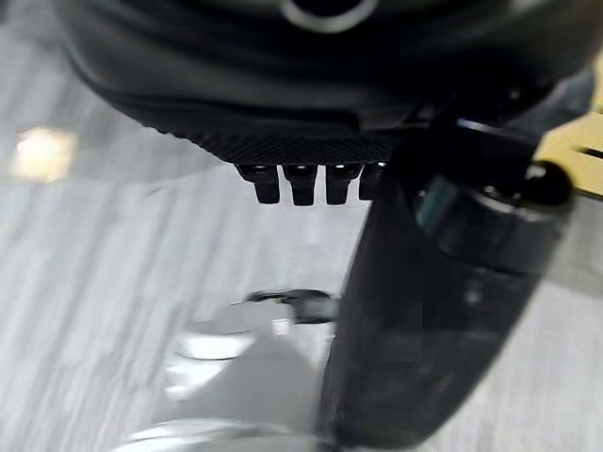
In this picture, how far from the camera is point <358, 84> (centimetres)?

5.0 centimetres

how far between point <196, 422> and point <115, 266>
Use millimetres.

531 millimetres

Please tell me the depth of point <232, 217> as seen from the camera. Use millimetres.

648 millimetres

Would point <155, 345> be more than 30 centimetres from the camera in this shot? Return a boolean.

True

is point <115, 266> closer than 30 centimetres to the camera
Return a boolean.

False

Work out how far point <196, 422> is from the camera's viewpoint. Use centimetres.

23.0 centimetres

